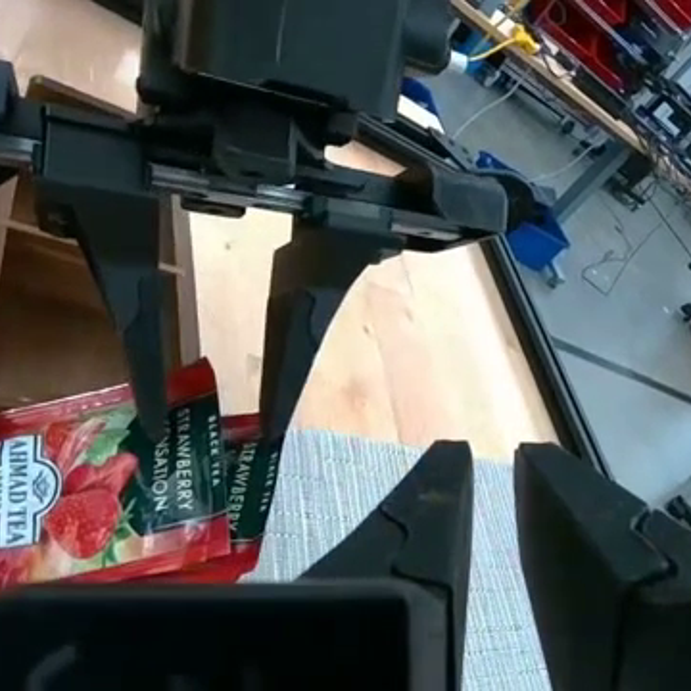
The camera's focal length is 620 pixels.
If you covered the left half of this photo with your hand, would most of the wooden tray at pixel x=37, y=346 still be visible?
No

Would you disagree or agree that, from the camera's view, the red strawberry-printed tea sachet at pixel x=96, y=505 is not on the gripper's right?
Agree

